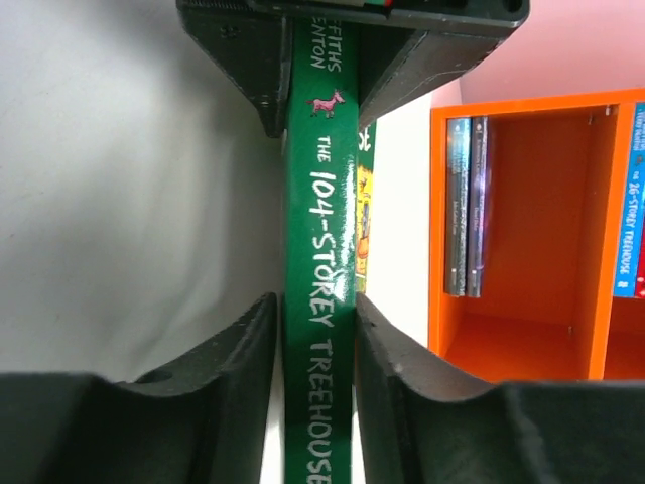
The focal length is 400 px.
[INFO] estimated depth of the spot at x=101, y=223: 11.6 cm
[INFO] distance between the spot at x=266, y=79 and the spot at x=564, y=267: 65.1 cm
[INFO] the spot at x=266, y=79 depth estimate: 10.9 cm
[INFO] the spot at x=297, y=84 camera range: 11.6 cm
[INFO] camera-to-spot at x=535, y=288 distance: 64.4 cm
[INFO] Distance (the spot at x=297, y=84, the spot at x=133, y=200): 6.3 cm
